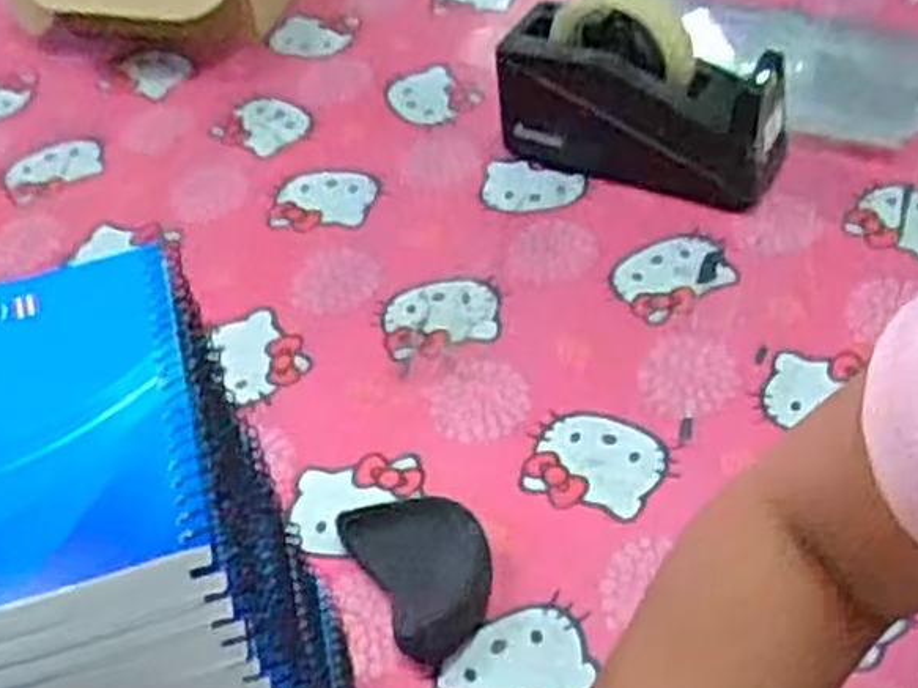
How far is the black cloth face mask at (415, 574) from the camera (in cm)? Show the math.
Edge pixels: (350, 510), (437, 672)
Real size ~ 9.9 cm
Size in pixels = sqrt((437 - 350)**2 + (672 - 510)**2) = 184 px
Focal length ~ 1130 px
Depth = focal length * real size / size in pixels = 1130 * 9.9 / 184 = 60.8 cm
